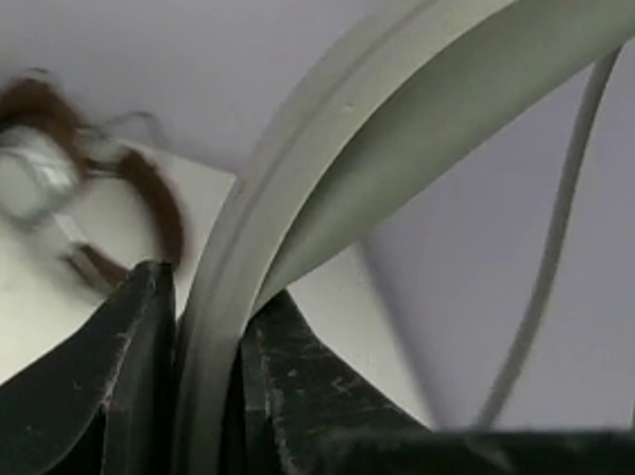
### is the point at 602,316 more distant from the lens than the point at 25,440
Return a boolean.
True

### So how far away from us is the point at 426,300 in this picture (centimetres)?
The camera is 93.7 centimetres from the point at 426,300.

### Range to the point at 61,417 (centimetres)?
Close to 8.2 centimetres.

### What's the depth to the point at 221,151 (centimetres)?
Close to 88.2 centimetres.

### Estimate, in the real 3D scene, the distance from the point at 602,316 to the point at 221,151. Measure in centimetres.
Close to 38.8 centimetres.

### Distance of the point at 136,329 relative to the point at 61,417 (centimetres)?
roughly 2.8 centimetres

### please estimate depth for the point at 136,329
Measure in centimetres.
I'd say 11.0 centimetres.

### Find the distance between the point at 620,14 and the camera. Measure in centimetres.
Somewhere near 13.1 centimetres.

